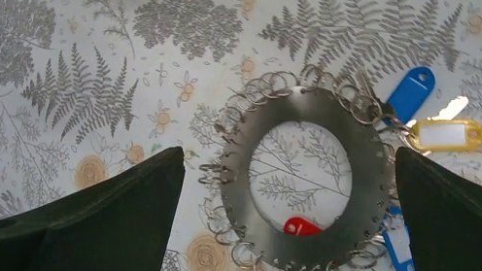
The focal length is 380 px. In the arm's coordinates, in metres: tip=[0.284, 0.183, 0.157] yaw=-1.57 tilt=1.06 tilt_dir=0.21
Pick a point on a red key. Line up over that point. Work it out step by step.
Red key: pixel (298, 227)
Going straight down, the gripper lands at: (358, 159)
Gap right in the image ≈ -0.047 m
Gap up in the image ≈ -0.052 m
Image right, in the arm's axes = (cos(yaw), sin(yaw)) = (cos(-1.57), sin(-1.57)) = (0.001, -1.000)
Image up, in the arm's axes = (-sin(yaw), cos(yaw)) = (1.000, 0.001)
Move = gap right × image right + gap up × image up = -0.047 × (0.001, -1.000) + (-0.052) × (1.000, 0.001) = (-0.052, 0.047) m
Goal = tip + move = (0.284, 0.183) + (-0.052, 0.047) = (0.232, 0.230) m
Distance to move = √((-0.052)² + 0.047²) = 0.070 m
Lined up before the move (within 0.02 m)? 0.070 ≥ 0.02, so no
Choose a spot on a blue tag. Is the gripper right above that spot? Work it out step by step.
Blue tag: pixel (413, 89)
Going straight down, the gripper lands at: (358, 159)
Gap right in the image ≈ 0.041 m
Gap up in the image ≈ 0.049 m
Image right, in the arm's axes = (cos(yaw), sin(yaw)) = (cos(-1.57), sin(-1.57)) = (0.001, -1.000)
Image up, in the arm's axes = (-sin(yaw), cos(yaw)) = (1.000, 0.001)
Move = gap right × image right + gap up × image up = 0.041 × (0.001, -1.000) + 0.049 × (1.000, 0.001) = (0.049, -0.041) m
Goal = tip + move = (0.284, 0.183) + (0.049, -0.041) = (0.333, 0.142) m
Distance to move = √(0.049² + (-0.041)²) = 0.064 m
Lined up (within 0.02 m)? 0.064 ≥ 0.02, so no
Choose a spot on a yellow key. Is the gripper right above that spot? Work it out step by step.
Yellow key: pixel (430, 135)
Going straight down, the gripper lands at: (358, 159)
Gap right in the image ≈ 0.051 m
Gap up in the image ≈ 0.016 m
Image right, in the arm's axes = (cos(yaw), sin(yaw)) = (cos(-1.57), sin(-1.57)) = (0.001, -1.000)
Image up, in the arm's axes = (-sin(yaw), cos(yaw)) = (1.000, 0.001)
Move = gap right × image right + gap up × image up = 0.051 × (0.001, -1.000) + 0.016 × (1.000, 0.001) = (0.016, -0.051) m
Goal = tip + move = (0.284, 0.183) + (0.016, -0.051) = (0.300, 0.132) m
Distance to move = √(0.016² + (-0.051)²) = 0.053 m
Lined up (within 0.02 m)? 0.053 ≥ 0.02, so no
